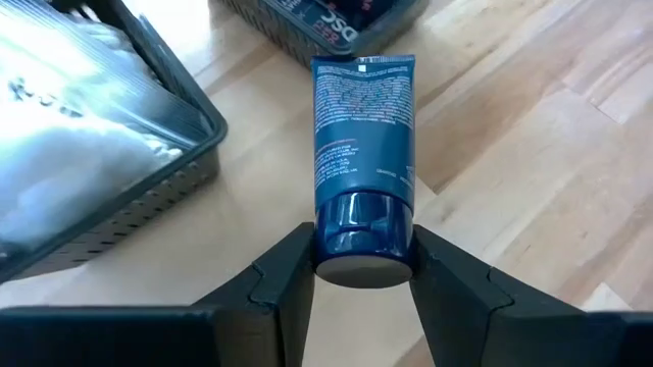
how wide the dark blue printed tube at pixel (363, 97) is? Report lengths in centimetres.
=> Around 3.0 cm
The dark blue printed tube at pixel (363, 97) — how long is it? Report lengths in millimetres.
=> Around 72 mm
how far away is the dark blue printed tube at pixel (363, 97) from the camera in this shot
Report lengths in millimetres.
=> Around 102 mm
